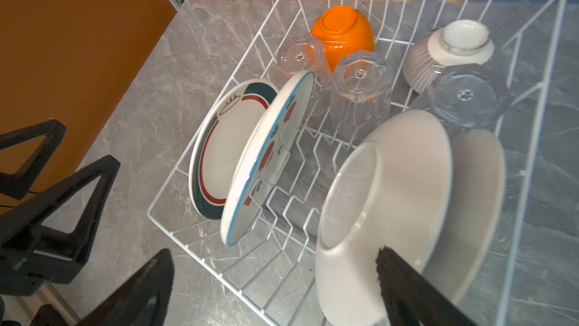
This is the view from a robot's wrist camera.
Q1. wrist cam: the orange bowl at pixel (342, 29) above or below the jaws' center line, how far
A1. up 0.071 meters

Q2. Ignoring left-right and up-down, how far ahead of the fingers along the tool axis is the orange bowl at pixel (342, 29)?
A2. ~0.303 meters

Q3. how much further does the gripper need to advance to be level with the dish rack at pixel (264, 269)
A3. ~0.134 meters

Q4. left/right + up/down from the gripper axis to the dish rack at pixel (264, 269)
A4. left 0.013 meters / down 0.211 meters

